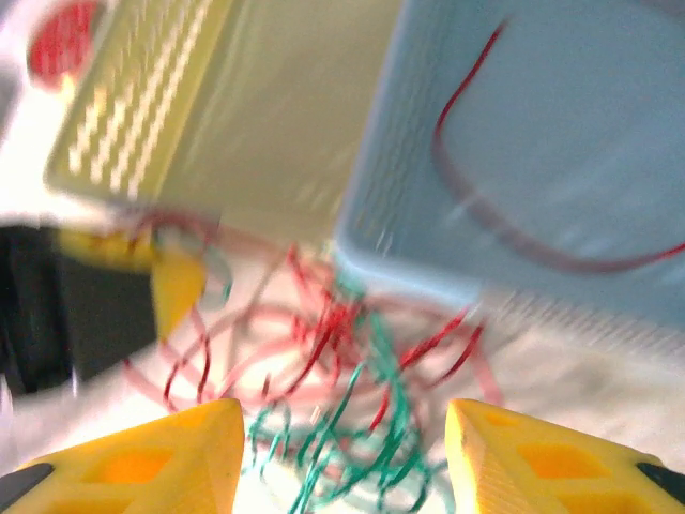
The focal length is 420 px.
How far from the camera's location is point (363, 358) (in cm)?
25.2

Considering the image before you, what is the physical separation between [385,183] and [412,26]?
0.260 feet

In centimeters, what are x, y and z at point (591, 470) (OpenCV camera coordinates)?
(3.9, 3.3, 6.5)

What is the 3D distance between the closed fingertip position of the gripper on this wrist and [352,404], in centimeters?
16.2

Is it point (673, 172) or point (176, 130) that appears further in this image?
point (176, 130)

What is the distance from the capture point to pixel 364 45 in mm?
306

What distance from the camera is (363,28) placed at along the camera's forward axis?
1.020 feet

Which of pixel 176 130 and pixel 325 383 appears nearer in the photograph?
pixel 325 383

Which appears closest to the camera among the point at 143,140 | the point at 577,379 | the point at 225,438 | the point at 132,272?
the point at 225,438

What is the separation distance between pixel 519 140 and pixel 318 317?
6.44 inches

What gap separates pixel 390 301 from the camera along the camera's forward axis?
256mm

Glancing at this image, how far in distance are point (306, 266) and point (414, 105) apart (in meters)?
0.120

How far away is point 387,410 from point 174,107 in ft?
0.925

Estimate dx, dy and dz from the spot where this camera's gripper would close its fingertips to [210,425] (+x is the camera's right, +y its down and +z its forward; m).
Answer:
(-0.025, -0.005, -0.017)

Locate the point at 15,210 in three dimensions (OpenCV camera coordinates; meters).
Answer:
(-0.306, -0.048, 0.389)

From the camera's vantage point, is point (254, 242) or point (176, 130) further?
point (176, 130)

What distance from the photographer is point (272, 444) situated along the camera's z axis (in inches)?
10.07

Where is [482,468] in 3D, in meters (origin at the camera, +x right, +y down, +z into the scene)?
(0.024, 0.036, 0.073)

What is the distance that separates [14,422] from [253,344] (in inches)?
8.43

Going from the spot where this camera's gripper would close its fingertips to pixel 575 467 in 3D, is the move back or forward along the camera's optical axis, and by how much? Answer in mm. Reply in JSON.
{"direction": "back", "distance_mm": 24}

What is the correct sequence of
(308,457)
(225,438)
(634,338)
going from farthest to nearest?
(308,457) → (634,338) → (225,438)

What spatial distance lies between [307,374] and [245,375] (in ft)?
0.144

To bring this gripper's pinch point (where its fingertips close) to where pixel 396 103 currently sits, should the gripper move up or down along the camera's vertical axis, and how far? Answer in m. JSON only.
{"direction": "up", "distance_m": 0.116}

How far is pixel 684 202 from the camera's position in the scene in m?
0.217

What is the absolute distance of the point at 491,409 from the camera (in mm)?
84

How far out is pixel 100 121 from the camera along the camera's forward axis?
0.290 metres

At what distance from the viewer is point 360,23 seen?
31.3 centimetres
